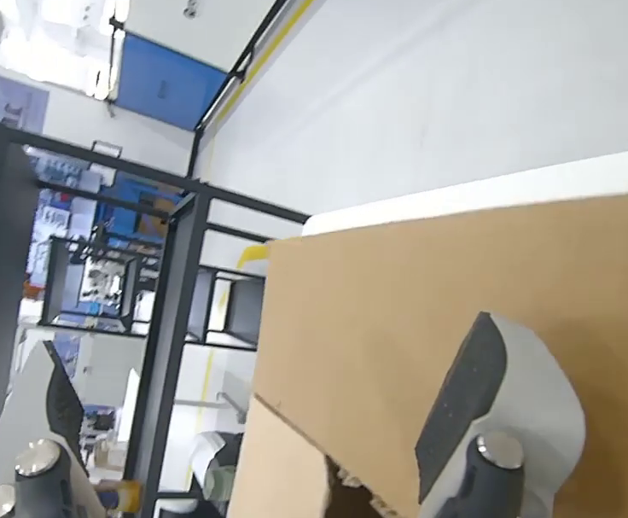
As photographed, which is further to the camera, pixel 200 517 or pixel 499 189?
pixel 200 517

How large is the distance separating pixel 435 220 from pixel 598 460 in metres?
0.093

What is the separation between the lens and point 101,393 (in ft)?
9.783

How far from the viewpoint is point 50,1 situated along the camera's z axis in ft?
14.747

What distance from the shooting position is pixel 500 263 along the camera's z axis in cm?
13.6

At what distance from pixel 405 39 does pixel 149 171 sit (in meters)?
1.366

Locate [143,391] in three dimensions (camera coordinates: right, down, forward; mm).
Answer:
(-405, 318, 914)

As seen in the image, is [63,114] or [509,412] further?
[63,114]

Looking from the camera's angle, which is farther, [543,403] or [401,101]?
[401,101]

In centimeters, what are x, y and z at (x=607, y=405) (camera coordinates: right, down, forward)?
(7.2, 3.6, 10.2)

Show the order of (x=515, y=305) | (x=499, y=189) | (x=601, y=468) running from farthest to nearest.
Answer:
(x=499, y=189)
(x=515, y=305)
(x=601, y=468)

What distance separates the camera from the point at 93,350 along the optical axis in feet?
9.820

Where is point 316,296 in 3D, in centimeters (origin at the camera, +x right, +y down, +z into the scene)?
(-0.1, 2.5, 24.4)

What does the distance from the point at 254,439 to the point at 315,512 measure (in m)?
0.098

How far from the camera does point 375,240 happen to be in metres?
0.198

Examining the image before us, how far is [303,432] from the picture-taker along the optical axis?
23.6cm

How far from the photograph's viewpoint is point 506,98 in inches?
46.46

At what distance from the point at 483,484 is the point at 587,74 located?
1.176 meters

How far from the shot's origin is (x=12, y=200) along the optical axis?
0.680 meters

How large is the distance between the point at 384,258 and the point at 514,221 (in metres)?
0.066

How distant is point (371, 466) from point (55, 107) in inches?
145.90

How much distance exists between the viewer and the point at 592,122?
3.117ft

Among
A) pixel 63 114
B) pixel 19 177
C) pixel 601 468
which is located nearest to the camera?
pixel 601 468
